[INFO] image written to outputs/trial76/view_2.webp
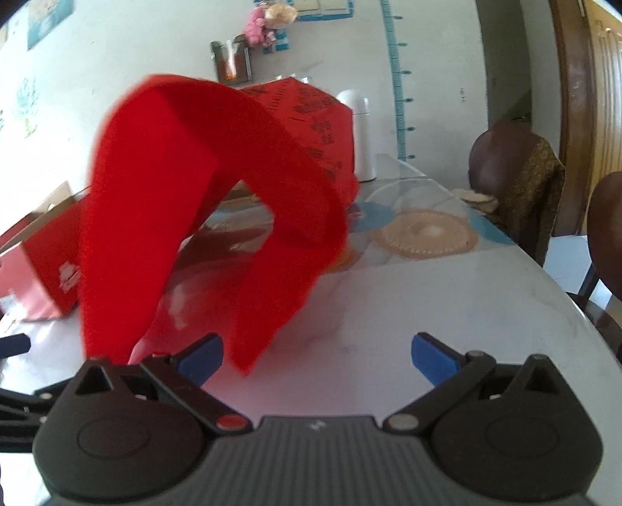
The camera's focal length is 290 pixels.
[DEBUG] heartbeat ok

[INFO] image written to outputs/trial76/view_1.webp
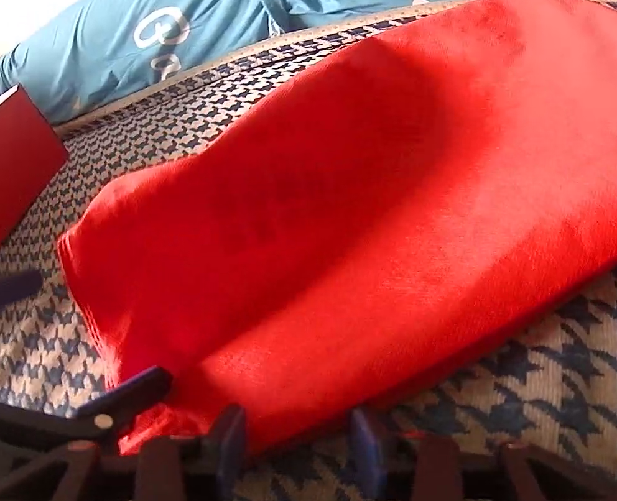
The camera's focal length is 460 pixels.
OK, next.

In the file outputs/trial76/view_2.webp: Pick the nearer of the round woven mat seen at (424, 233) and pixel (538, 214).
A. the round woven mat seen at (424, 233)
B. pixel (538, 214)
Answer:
A
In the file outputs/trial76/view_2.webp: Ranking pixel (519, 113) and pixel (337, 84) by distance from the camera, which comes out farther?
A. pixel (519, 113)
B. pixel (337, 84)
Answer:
A
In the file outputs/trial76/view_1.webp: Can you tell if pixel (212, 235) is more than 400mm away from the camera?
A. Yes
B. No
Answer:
B
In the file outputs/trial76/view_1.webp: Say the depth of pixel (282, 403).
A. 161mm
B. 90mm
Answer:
A
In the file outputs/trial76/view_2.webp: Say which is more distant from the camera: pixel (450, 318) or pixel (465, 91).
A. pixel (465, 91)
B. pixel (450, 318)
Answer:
A
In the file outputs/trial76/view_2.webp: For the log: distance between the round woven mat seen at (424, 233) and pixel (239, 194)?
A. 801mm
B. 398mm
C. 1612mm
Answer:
B
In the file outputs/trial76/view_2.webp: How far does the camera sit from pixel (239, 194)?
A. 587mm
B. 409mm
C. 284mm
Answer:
A
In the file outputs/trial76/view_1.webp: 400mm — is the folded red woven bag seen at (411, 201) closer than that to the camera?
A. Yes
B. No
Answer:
A
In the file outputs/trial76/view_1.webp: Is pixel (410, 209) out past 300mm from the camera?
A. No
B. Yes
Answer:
A
